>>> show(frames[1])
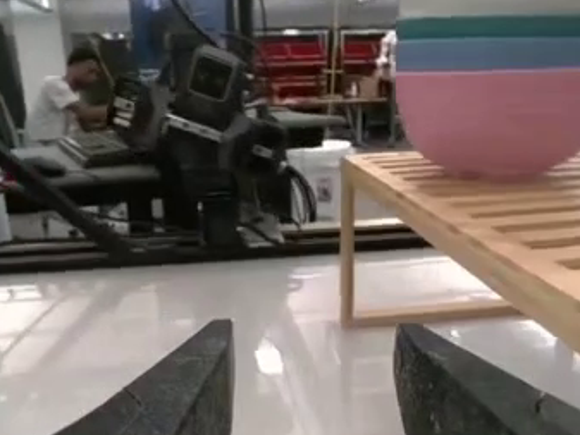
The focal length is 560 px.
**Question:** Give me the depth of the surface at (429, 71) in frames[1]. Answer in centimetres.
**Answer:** 36.9 cm

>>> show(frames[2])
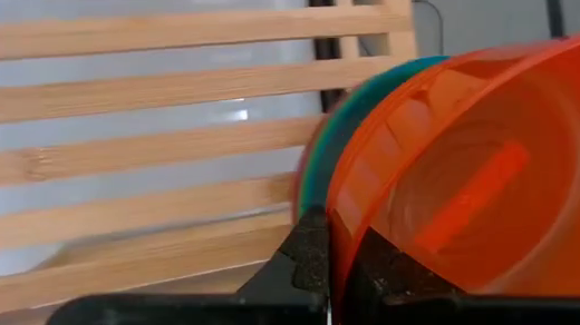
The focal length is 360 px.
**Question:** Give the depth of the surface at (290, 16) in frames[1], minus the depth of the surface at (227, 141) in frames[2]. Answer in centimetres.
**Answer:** 437.3 cm

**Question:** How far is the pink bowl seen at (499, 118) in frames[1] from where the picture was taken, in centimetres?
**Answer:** 35.7 cm

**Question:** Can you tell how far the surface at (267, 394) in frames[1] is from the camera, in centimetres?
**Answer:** 44.8 cm

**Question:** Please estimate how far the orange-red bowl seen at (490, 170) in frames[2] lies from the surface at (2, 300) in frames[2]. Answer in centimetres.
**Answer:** 20.9 cm

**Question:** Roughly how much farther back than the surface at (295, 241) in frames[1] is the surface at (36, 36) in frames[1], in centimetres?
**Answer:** 326.3 cm

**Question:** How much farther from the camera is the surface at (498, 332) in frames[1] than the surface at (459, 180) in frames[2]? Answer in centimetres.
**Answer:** 42.3 cm

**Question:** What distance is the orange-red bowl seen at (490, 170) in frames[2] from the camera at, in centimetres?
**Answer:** 13.8 cm

